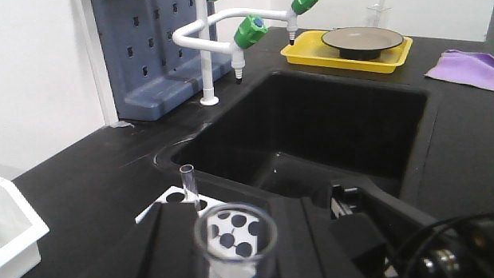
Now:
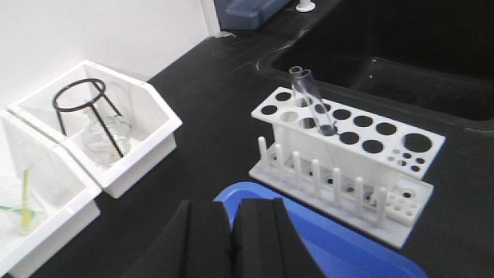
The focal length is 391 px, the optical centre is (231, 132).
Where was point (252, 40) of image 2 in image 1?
[152, 131]
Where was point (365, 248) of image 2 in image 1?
out of view
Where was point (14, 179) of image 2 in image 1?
out of view
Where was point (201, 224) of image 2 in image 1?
on the gripper
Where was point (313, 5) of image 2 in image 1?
[216, 99]
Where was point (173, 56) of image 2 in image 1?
[59, 146]
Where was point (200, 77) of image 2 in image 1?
[88, 170]
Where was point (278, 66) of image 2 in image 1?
[178, 160]
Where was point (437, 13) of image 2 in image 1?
[332, 114]
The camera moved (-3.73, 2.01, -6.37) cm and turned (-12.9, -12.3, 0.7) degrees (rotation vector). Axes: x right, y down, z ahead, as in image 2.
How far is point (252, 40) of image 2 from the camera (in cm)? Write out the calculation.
In image 1: (152, 131)
Lens distortion: small
Corrected for the turn = (152, 131) rotated by (12.9, 12.3, -0.7) degrees = (236, 42)
Shift in x = 236 - 252 = -16 px
Pixels from centre = 236 - 231 = 5 px
Depth = (focal length · move right - pixels from centre · move ahead) / shift = (391 · (-3.73) - 5 · (-6.37)) / (-16) = (-1458.43 - (-31.85)) / (-16) = -1426.58 / (-16) = 89.2 cm
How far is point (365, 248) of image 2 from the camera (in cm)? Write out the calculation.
In image 1: out of view, so can't triangulate
Depth by eye ≈ 42.2 cm
